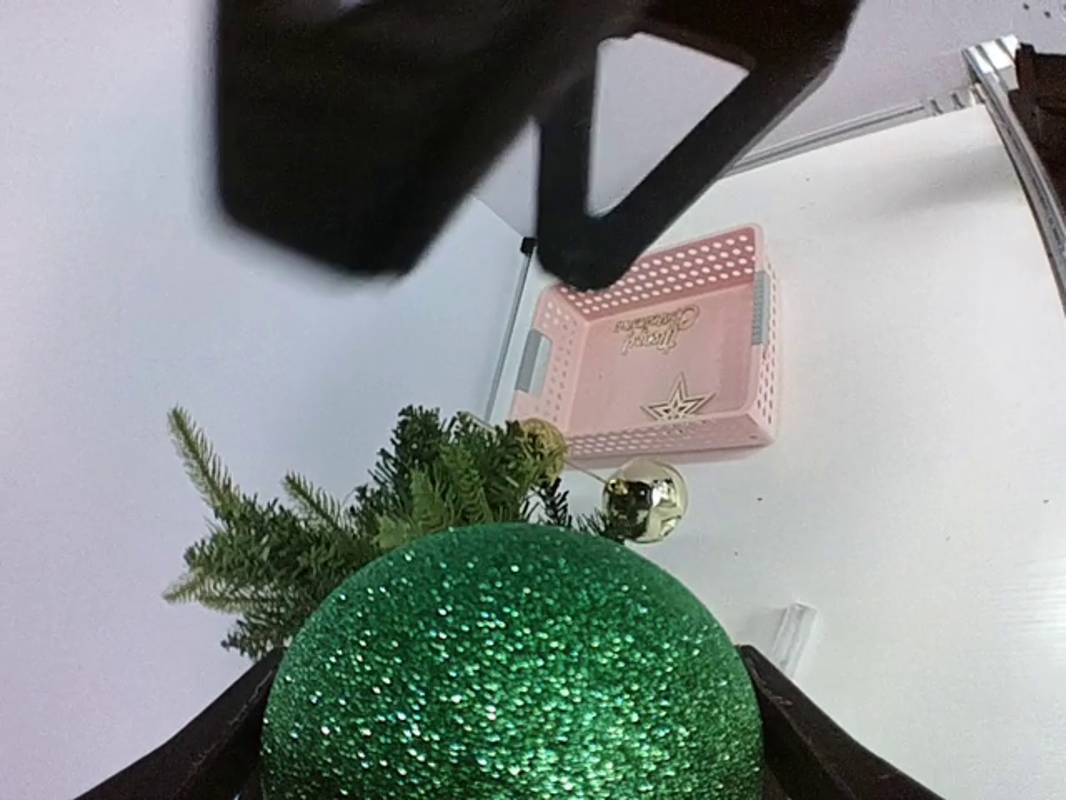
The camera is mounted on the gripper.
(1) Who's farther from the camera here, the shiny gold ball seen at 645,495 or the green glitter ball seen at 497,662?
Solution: I think the shiny gold ball.
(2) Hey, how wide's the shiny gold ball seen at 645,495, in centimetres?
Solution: Roughly 5.1 cm.
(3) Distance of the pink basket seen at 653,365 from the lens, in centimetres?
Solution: Estimated at 62.9 cm.
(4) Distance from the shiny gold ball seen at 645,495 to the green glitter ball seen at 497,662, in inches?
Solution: My estimate is 11.9 in.
